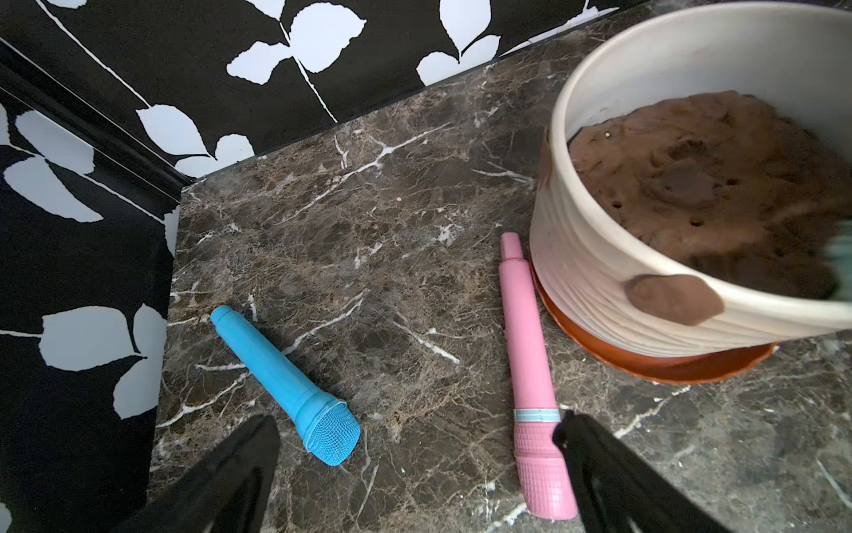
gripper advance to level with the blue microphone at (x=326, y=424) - 4.6 inches
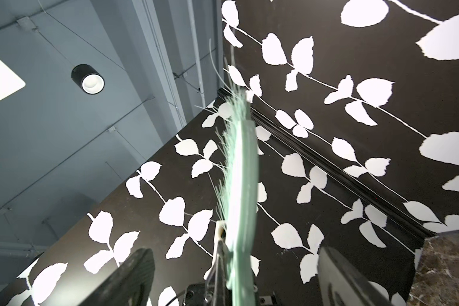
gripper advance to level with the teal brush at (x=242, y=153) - 1.3 inches
